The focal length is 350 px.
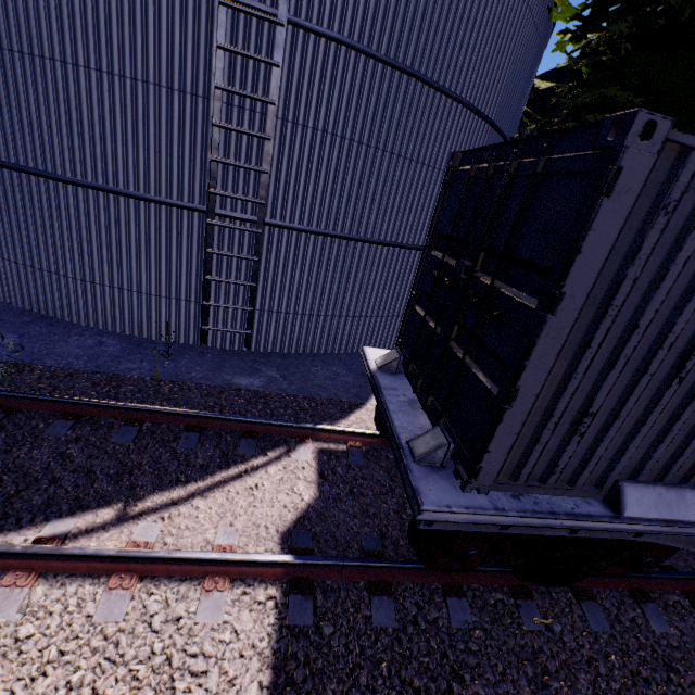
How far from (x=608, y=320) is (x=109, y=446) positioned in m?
5.32

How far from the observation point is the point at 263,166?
6.06m

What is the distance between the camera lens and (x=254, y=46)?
219 inches

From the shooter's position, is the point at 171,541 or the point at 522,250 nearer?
the point at 522,250

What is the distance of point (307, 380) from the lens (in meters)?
7.15

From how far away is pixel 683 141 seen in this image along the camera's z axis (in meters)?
1.89

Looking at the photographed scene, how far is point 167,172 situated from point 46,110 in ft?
6.84

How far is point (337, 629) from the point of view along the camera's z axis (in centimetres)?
306

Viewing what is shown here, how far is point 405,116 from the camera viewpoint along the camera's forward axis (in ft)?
22.4

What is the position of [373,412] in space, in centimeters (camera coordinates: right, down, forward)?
(47, 119, 641)

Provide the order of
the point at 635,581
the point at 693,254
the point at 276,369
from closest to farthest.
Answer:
the point at 693,254, the point at 635,581, the point at 276,369

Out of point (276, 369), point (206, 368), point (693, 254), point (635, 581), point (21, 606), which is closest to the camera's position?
point (693, 254)

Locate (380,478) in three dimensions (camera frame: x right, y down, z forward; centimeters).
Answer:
(46, 182, 483)

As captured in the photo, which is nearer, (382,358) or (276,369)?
(382,358)

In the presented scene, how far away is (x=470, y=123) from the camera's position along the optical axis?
312 inches

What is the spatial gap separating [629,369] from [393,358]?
96.5 inches

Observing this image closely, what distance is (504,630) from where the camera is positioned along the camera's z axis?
3361mm

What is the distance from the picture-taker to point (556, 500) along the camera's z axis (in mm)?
2957

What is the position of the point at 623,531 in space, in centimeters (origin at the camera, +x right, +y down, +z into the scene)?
(236, 157, 296)

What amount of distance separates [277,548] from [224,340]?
16.3 feet

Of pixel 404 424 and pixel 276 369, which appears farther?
pixel 276 369

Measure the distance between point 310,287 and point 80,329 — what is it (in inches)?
187

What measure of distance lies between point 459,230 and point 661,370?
2106mm
